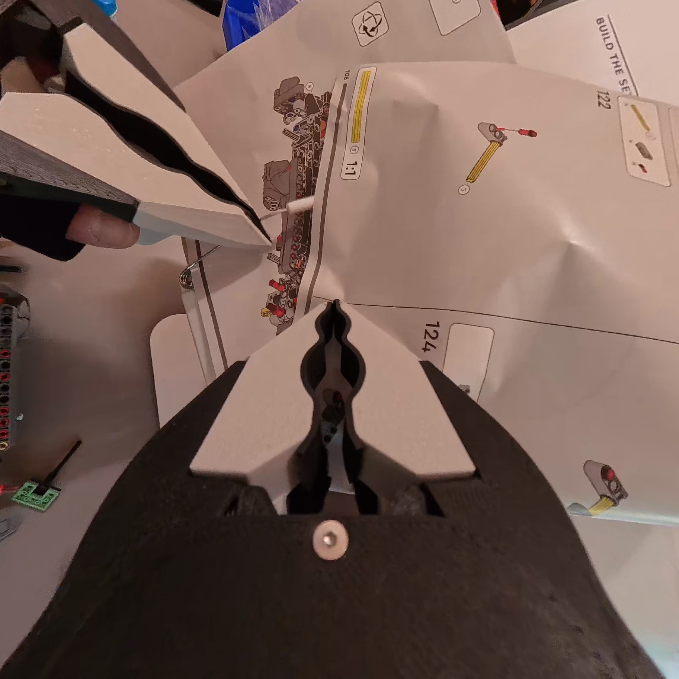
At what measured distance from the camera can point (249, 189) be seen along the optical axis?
17.2 centimetres

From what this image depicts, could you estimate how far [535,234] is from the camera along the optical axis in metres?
0.12

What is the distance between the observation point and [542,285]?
0.12 m

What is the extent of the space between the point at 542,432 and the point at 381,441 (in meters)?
0.08

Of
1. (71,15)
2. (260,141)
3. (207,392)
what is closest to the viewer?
(207,392)

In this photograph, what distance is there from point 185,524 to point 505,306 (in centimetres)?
12.2

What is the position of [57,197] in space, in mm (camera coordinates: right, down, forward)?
(-94, -48, 98)

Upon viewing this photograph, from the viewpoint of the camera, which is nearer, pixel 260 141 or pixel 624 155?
pixel 624 155

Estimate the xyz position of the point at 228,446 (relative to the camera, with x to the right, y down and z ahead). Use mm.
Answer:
(-26, 24, 69)

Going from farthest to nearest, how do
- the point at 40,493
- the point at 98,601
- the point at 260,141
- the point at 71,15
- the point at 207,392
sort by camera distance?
1. the point at 40,493
2. the point at 260,141
3. the point at 71,15
4. the point at 207,392
5. the point at 98,601

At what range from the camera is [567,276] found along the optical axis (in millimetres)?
112

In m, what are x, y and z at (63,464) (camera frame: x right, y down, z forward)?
(-0.239, 0.108, 0.257)

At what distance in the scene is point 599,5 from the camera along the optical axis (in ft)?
0.48

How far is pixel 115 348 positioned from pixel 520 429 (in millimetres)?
340

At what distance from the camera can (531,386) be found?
0.381ft

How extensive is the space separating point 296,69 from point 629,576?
28.7cm

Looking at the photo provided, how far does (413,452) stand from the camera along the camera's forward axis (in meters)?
0.07

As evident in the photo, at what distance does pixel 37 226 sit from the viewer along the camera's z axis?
0.368ft

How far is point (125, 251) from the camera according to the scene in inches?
12.29

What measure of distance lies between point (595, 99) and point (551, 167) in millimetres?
35

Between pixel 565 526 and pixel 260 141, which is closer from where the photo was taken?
pixel 565 526

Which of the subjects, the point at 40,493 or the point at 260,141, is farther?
the point at 40,493
